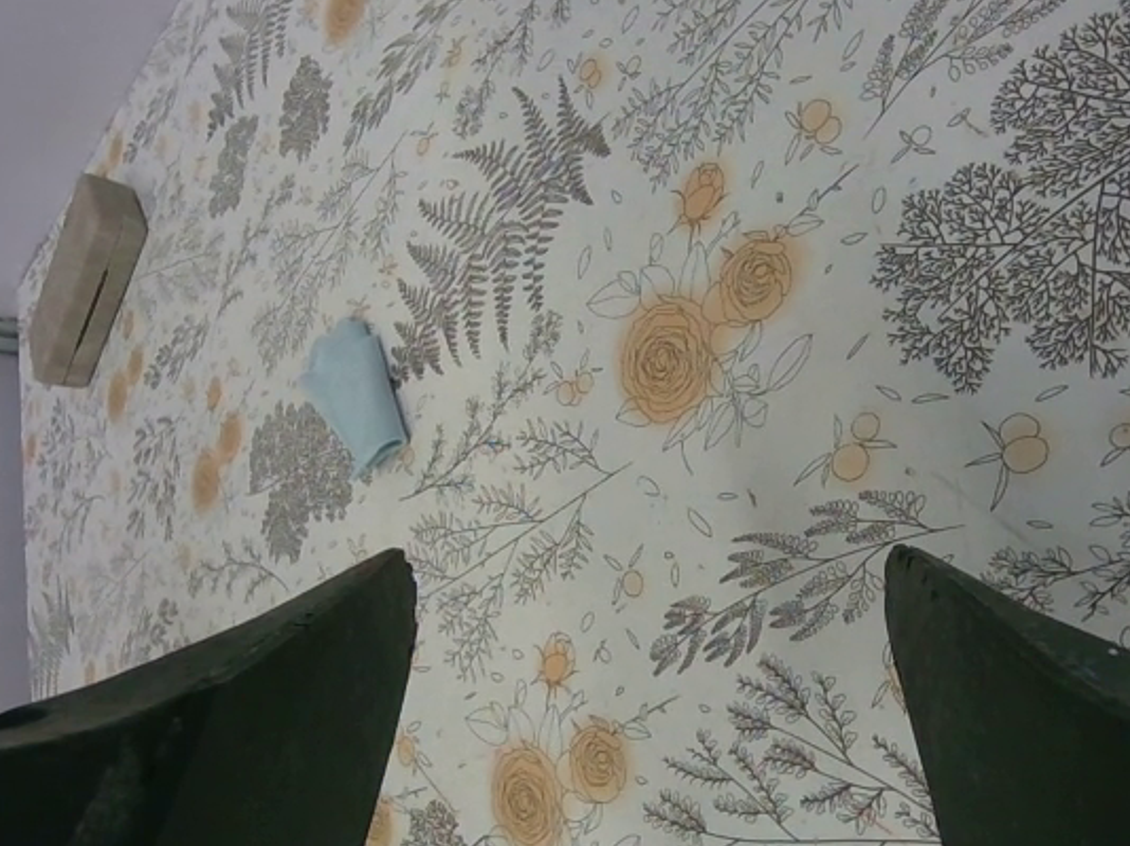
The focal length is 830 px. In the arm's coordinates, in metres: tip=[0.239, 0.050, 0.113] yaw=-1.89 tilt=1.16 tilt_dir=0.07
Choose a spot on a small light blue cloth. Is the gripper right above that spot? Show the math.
Small light blue cloth: pixel (343, 381)
Where the gripper would land: (895, 575)
Gap right in the picture ≈ -0.266 m
Gap up in the picture ≈ 0.094 m
Picture right, in the arm's axes = (cos(yaw), sin(yaw)) = (cos(-1.89), sin(-1.89)) = (-0.314, -0.949)
Picture up, in the arm's axes = (-sin(yaw), cos(yaw)) = (0.949, -0.314)
Move = gap right · picture right + gap up · picture up = -0.266 · (-0.314, -0.949) + 0.094 · (0.949, -0.314) = (0.173, 0.223) m
Target = tip + move = (0.239, 0.050) + (0.173, 0.223) = (0.412, 0.273) m
Length of the move = √(0.173² + 0.223²) = 0.282 m
Lined up (within 0.02 m)? 0.282 ≥ 0.02, so no
